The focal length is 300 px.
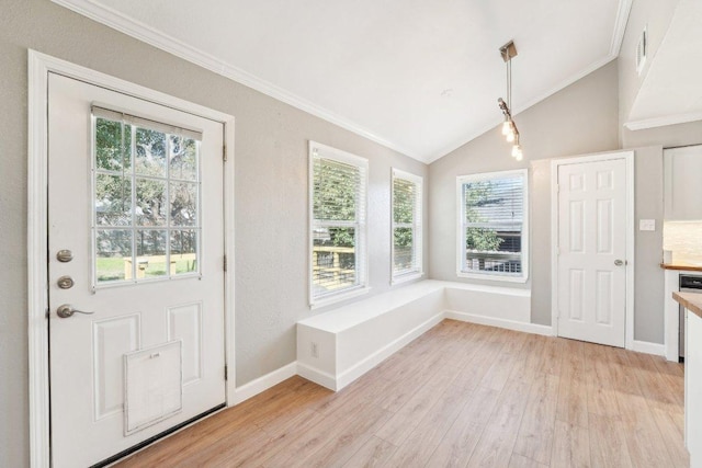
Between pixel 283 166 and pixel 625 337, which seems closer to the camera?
pixel 283 166

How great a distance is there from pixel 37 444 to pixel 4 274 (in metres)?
0.86

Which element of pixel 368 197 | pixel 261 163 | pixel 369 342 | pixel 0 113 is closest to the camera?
pixel 0 113

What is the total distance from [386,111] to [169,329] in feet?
9.63

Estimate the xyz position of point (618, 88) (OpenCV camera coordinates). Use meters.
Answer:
(3.20, -1.75, 3.61)

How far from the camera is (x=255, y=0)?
6.10 ft

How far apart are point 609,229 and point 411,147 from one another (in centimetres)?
256

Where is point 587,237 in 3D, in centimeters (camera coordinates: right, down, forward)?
(275, 4, 350)

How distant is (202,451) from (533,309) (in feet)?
12.5

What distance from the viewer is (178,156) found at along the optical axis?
6.59ft

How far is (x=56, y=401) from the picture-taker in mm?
1551

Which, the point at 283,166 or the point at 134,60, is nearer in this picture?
the point at 134,60

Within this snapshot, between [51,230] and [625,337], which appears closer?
[51,230]

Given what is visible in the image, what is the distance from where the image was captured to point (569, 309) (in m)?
3.62

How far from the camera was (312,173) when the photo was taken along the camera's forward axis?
9.57 feet

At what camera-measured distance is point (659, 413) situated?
2.14 meters

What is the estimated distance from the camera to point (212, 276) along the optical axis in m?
2.18

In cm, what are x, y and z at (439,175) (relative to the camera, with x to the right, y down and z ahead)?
(146, -96, 497)

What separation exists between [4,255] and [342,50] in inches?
96.2

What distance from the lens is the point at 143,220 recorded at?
72.7 inches

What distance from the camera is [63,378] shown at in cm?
157

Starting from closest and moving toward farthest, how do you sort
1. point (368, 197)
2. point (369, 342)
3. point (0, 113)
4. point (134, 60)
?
point (0, 113) → point (134, 60) → point (369, 342) → point (368, 197)

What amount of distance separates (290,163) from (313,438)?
212 cm
